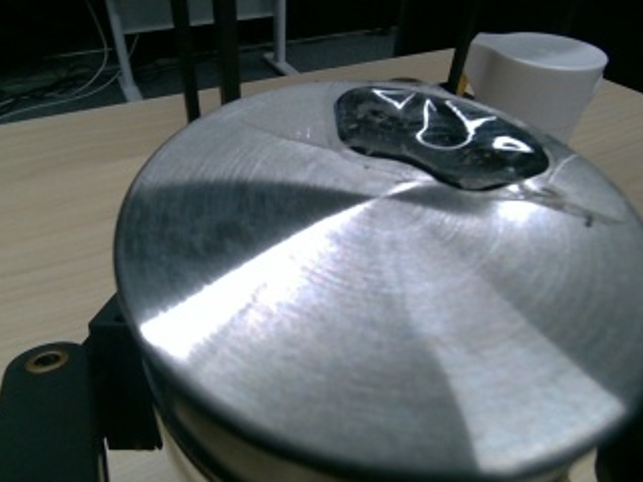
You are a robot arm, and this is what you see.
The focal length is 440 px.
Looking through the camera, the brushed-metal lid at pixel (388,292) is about 2.5 inches away.
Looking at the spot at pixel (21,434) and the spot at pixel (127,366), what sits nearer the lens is the spot at pixel (21,434).
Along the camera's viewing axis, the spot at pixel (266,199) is 2.9 inches out.
